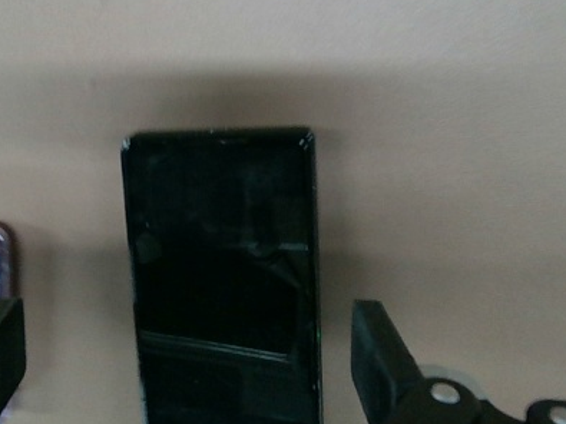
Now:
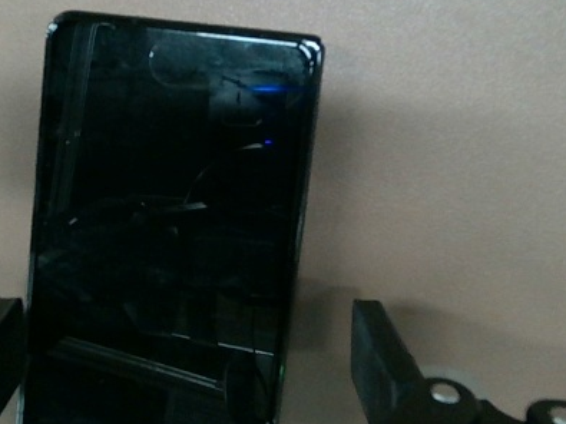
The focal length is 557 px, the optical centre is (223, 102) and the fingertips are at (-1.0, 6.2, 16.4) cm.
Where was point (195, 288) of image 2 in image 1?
[250, 299]
